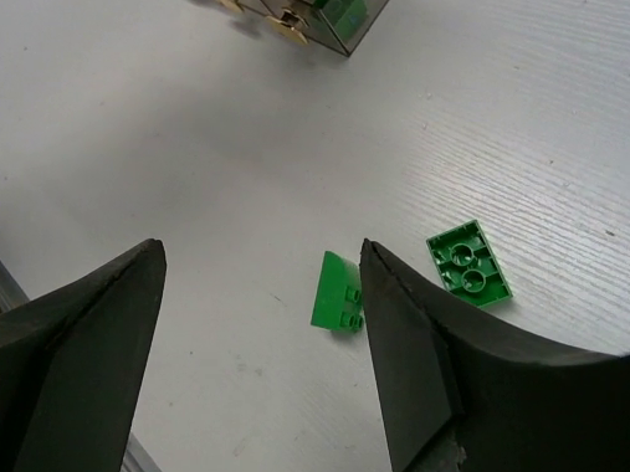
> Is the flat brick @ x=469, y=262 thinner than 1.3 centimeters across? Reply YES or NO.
NO
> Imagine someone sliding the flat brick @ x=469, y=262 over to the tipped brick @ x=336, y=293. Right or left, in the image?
Left
